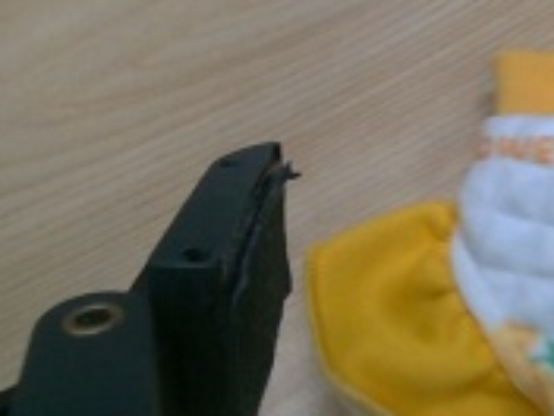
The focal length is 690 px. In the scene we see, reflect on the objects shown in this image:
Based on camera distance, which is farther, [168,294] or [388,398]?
[388,398]

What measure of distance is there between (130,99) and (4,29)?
0.05 meters

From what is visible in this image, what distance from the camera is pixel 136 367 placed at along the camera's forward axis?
0.207ft

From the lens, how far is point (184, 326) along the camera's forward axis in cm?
7.5

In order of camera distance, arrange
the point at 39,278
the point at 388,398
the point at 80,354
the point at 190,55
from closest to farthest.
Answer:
the point at 80,354, the point at 388,398, the point at 39,278, the point at 190,55

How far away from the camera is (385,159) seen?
6.88 inches

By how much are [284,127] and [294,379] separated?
0.216ft

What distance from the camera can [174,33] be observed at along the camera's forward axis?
0.20 metres

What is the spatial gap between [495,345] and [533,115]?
52 mm

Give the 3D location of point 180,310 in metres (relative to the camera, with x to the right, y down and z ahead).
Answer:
(-0.010, 0.011, 0.074)

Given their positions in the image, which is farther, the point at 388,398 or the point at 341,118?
the point at 341,118

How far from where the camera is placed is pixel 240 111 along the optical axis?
0.617 ft

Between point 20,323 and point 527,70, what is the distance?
0.14 m

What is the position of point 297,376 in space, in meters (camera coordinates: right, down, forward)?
(0.005, 0.037, 0.156)

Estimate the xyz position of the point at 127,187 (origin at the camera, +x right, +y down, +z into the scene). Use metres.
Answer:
(-0.038, -0.006, 0.184)

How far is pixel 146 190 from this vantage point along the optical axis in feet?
0.60

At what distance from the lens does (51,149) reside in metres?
0.19

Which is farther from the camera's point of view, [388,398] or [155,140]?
[155,140]

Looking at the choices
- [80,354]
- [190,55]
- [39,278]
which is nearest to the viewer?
[80,354]

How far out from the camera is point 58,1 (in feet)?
0.71

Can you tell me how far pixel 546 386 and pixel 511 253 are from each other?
27 mm

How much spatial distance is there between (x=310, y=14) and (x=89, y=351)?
0.15 m

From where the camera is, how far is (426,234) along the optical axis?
0.15 meters
